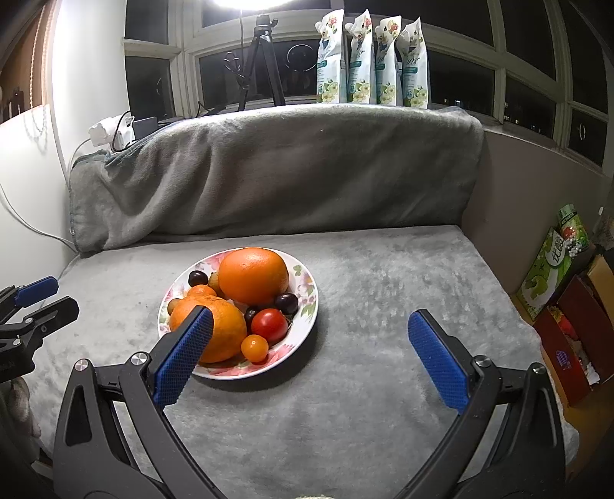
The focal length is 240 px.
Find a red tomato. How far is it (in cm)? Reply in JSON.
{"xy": [269, 323], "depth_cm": 20.2}
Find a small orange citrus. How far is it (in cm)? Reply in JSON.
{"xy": [252, 276], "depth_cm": 22.4}
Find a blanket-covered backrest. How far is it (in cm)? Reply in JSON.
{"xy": [342, 167], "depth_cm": 32.5}
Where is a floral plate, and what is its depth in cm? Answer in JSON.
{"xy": [237, 368], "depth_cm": 17.6}
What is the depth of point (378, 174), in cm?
32.9
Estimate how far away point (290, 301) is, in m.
0.23
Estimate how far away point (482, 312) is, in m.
0.22
